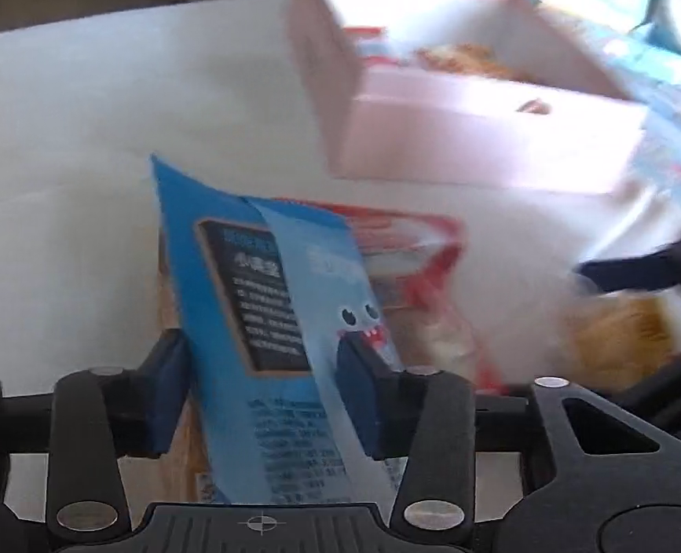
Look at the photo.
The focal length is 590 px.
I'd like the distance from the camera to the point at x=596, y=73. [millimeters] 377 mm
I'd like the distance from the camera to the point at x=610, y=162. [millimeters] 354 mm
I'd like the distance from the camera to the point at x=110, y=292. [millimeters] 225 mm
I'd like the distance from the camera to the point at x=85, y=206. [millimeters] 253 mm
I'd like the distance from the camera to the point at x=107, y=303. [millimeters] 220 mm
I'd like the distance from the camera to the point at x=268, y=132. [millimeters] 331 mm
